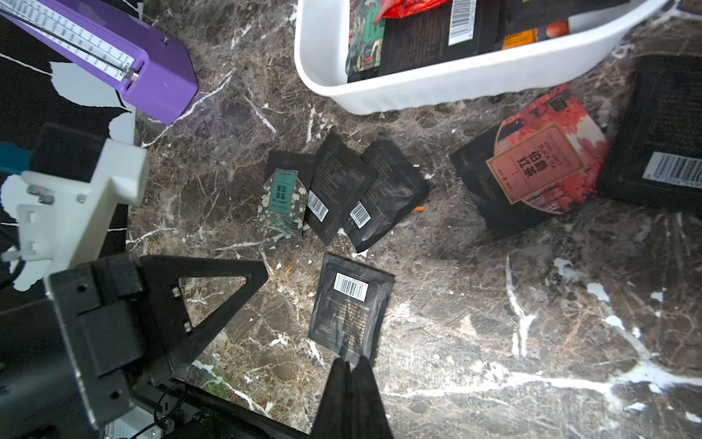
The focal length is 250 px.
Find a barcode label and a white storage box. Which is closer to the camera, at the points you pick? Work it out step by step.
Barcode label: pixel (347, 285), depth ≈ 25.2 cm
White storage box: pixel (547, 63), depth ≈ 14.8 cm
Depths: 14.8 < 25.2
Closer to the camera: white storage box
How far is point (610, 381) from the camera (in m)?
0.162
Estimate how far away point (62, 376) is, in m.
0.103
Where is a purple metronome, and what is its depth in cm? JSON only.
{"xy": [130, 55], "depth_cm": 33.6}
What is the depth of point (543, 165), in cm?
18.3
